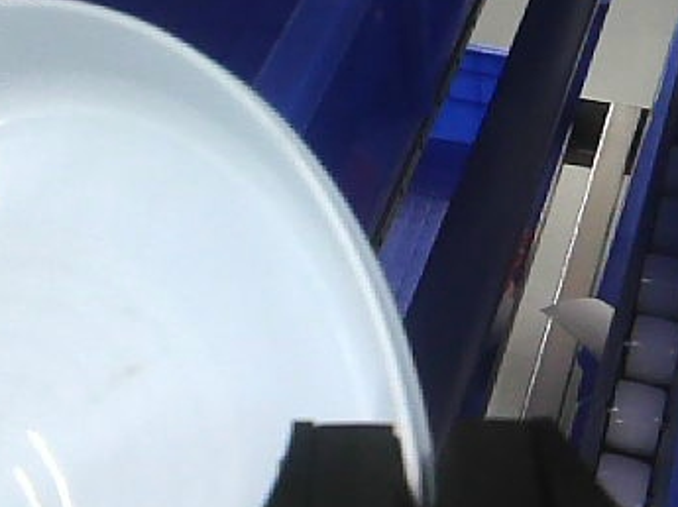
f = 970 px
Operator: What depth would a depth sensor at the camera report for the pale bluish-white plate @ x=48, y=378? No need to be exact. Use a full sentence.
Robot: The camera is separated from the pale bluish-white plate @ x=48, y=378 by 6 inches.
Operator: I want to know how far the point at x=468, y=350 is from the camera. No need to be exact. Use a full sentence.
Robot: The camera sees the point at x=468, y=350 at a depth of 17 inches.
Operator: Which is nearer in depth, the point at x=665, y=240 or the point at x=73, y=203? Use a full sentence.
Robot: In this photo, of the point at x=665, y=240 and the point at x=73, y=203, the one closer to the camera is the point at x=73, y=203.
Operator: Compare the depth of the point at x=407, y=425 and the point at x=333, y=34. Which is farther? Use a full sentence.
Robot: Ranking the point at x=407, y=425 and the point at x=333, y=34 by depth, the farther comes out as the point at x=333, y=34.
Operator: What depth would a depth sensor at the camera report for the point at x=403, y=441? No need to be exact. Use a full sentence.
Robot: In this image, the depth of the point at x=403, y=441 is roughly 4 inches.
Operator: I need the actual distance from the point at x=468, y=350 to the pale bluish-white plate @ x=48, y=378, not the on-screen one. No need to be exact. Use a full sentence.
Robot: The straight-line distance between the point at x=468, y=350 and the pale bluish-white plate @ x=48, y=378 is 11 inches.
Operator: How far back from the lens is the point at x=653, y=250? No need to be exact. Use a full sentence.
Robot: From where the picture was taken, the point at x=653, y=250 is about 17 inches away.
